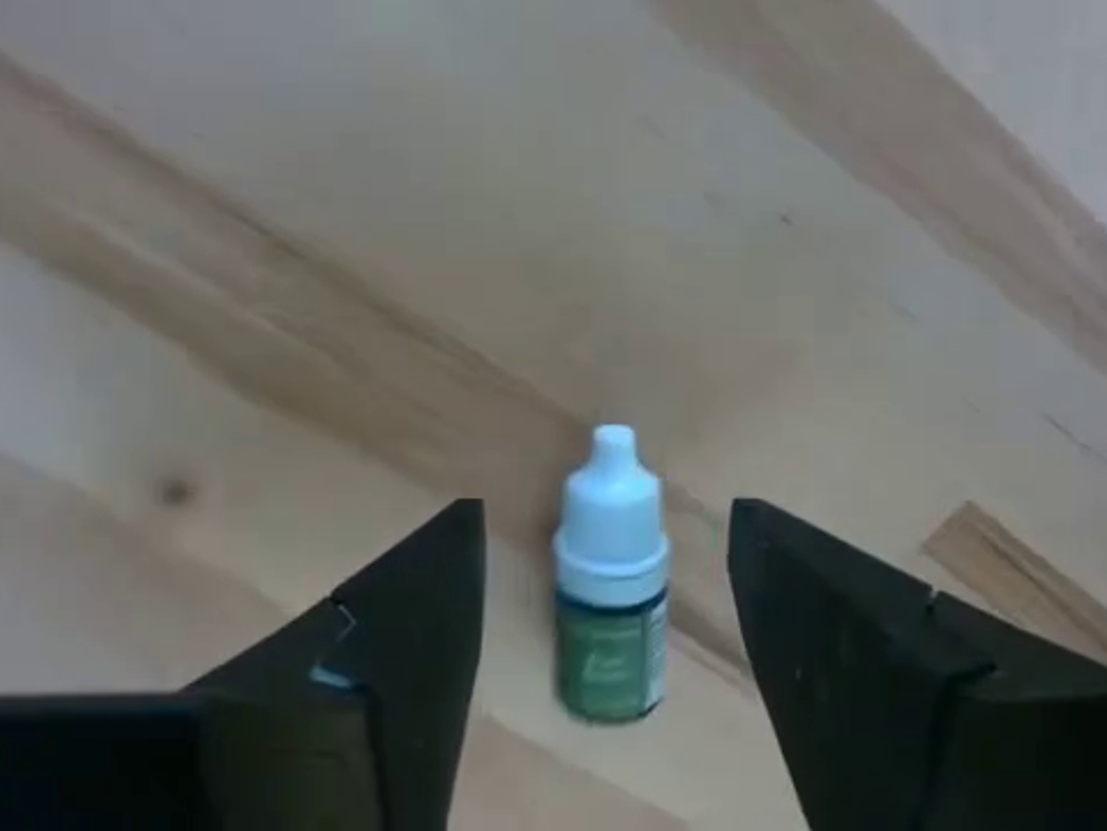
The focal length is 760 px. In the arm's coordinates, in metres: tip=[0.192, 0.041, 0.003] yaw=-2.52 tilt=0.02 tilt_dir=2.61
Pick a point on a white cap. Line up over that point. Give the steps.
White cap: pixel (610, 587)
Going straight down, the gripper lands at: (618, 504)
Offset right in the picture ~ 0.000 m
Offset up in the picture ~ -0.014 m
Picture right, in the arm's axes = (cos(yaw), sin(yaw)) = (cos(-2.52), sin(-2.52)) = (-0.813, -0.582)
Picture up, in the arm's axes = (-sin(yaw), cos(yaw)) = (0.582, -0.813)
Move = offset right * picture right + offset up * picture up = 0.000 * (-0.813, -0.582) + (-0.014) * (0.582, -0.813) = (-0.008, 0.011) m
Goal = tip + move = (0.192, 0.041) + (-0.008, 0.011) = (0.184, 0.052) m
Length of the move = sqrt((-0.008)**2 + 0.011**2) = 0.014 m
Already lined up (within 0.02 m)? 0.014 < 0.02, so yes
